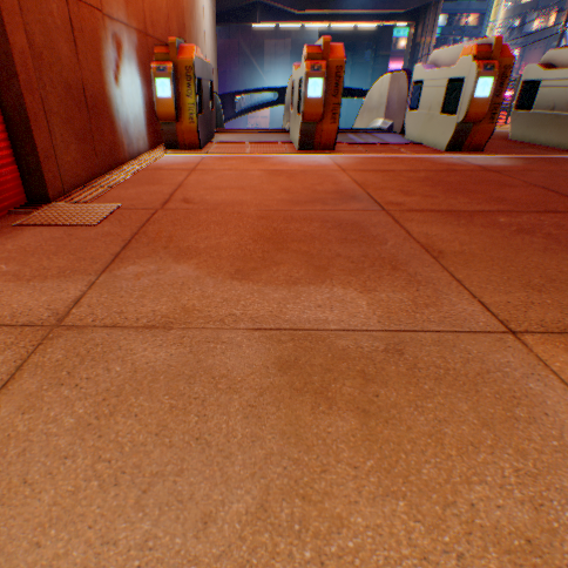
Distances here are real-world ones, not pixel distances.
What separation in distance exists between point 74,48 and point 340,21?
41.3m

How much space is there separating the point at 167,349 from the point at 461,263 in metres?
1.41

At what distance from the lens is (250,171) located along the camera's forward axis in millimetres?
3856

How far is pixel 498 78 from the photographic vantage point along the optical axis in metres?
4.90

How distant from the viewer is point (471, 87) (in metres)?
4.79

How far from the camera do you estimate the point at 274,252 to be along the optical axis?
1.88m

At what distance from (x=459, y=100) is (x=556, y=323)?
177 inches

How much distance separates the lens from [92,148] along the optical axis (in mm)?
3228

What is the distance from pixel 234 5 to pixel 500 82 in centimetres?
3776

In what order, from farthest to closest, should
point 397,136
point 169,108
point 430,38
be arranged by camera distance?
point 430,38
point 397,136
point 169,108

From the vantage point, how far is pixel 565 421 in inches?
37.4

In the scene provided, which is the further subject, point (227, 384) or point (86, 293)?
point (86, 293)

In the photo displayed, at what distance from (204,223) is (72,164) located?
4.68 ft

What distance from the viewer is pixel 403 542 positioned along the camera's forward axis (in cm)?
65

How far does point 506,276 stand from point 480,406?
3.09 ft

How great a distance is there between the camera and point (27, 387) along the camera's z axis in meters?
0.92

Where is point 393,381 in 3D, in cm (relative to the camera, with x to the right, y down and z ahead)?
(29, 27, 104)

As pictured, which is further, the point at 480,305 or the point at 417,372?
the point at 480,305

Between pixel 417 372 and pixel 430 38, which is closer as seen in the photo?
pixel 417 372

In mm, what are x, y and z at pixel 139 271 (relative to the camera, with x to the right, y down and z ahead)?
(-648, -51, 1618)

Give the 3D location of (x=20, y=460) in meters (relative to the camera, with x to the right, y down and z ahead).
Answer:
(-0.57, 0.38, 0.73)

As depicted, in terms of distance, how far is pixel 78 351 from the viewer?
1.08 meters

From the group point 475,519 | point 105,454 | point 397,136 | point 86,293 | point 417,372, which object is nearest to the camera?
point 475,519
